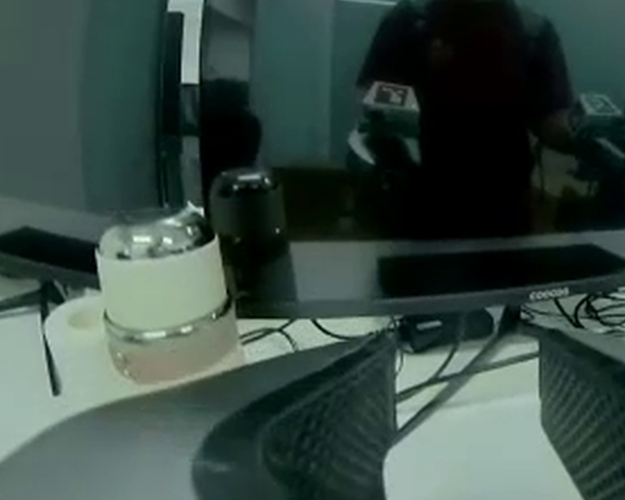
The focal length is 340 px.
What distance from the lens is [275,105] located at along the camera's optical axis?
26.4 centimetres

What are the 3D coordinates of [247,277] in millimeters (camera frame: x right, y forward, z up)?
(-56, 323, -24)

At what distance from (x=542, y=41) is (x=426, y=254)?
212 mm

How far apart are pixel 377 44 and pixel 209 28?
134mm

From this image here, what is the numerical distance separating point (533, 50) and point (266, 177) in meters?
0.245

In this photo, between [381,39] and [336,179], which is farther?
[336,179]

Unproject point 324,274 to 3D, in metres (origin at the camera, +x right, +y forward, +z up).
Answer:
(0.010, 0.311, -0.021)

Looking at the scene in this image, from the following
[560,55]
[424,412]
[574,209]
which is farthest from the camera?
[424,412]

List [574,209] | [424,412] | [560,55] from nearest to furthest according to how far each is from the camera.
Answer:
1. [560,55]
2. [574,209]
3. [424,412]

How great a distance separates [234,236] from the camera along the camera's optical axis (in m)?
0.312

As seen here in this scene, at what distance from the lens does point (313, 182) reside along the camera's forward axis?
11.08 inches

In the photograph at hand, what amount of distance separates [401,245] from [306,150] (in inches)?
4.37

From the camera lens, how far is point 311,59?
0.805 feet

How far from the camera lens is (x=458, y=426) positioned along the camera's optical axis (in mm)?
291

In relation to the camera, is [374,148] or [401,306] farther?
[401,306]

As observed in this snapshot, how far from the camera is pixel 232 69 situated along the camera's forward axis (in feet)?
0.851

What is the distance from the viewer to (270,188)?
29.0 centimetres

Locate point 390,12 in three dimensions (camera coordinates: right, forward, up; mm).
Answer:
(46, 219, 179)

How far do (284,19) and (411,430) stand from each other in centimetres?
36.0

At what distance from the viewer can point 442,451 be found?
0.272 metres

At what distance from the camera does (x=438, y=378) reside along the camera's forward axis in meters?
0.352

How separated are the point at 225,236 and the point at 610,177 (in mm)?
355
